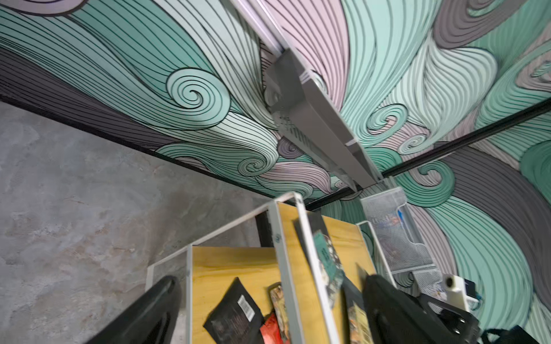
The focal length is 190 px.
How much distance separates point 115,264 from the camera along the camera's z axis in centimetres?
34.1

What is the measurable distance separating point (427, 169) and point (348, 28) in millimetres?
678

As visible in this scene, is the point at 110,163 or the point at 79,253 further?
the point at 110,163

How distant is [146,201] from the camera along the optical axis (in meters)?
0.422

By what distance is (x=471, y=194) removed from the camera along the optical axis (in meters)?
0.682

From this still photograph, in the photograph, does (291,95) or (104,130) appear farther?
(104,130)

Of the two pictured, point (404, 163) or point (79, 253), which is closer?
point (79, 253)

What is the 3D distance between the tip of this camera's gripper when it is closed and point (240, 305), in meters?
0.261

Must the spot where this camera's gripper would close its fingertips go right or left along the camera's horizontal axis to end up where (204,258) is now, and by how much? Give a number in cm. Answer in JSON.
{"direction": "left", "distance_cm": 10.5}

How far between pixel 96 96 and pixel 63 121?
0.079 meters

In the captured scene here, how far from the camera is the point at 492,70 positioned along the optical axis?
0.495 meters

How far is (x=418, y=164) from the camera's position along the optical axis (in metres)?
0.788

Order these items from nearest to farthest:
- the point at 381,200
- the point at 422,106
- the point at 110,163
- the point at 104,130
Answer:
the point at 110,163, the point at 104,130, the point at 422,106, the point at 381,200

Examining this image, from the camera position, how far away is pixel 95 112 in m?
0.396

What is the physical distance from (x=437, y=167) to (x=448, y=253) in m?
0.297

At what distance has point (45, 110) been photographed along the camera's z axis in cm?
37.2

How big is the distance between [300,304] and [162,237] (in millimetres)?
366

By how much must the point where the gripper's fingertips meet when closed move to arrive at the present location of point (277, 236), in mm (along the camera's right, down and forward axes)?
(5, 6, 95)

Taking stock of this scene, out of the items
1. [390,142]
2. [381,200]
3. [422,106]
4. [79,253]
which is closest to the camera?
[79,253]

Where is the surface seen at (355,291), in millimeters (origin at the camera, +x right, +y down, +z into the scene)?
(110, 143, 254)

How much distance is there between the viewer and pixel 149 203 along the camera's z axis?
0.428 meters

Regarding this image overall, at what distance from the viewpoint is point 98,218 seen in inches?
13.75

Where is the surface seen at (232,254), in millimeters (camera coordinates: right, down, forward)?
(-70, 132, 345)

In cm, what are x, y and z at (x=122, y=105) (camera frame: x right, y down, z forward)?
(-30.8, -13.4, 39.8)

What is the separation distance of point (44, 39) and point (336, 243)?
1.742 ft

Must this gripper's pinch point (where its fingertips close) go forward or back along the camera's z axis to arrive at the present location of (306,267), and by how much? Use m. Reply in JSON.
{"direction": "forward", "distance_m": 0.101}

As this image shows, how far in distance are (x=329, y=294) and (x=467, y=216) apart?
782 millimetres
